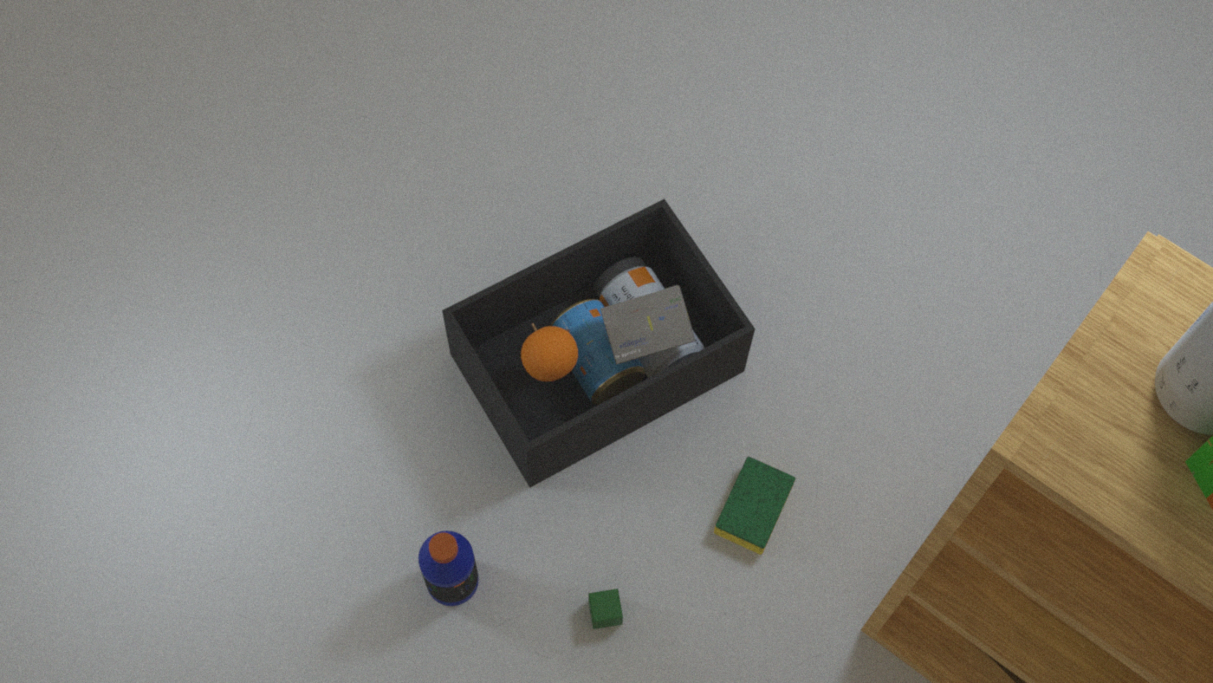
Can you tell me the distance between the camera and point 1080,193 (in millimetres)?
1875

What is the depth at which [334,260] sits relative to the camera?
5.946ft

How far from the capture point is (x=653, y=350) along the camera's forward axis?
1.639m

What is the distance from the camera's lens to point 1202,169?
189.4 centimetres

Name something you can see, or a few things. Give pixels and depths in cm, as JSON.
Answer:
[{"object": "sponge", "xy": [754, 505], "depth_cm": 165.2}, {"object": "bottle", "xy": [449, 568], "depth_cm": 153.3}]

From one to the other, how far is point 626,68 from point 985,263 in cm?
54.2

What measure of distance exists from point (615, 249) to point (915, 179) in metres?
0.427

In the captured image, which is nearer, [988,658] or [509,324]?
[988,658]

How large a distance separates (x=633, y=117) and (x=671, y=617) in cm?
67.6

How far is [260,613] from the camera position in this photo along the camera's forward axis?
161.8 centimetres

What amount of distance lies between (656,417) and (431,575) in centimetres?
34.5

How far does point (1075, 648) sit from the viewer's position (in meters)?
1.415

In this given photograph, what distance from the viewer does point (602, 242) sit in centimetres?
170.9

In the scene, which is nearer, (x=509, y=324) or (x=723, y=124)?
(x=509, y=324)

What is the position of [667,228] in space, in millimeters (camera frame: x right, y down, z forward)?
(74, -137, 1736)

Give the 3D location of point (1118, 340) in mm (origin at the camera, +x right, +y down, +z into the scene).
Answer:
(411, -1, 1151)

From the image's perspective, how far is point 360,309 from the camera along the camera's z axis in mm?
1783
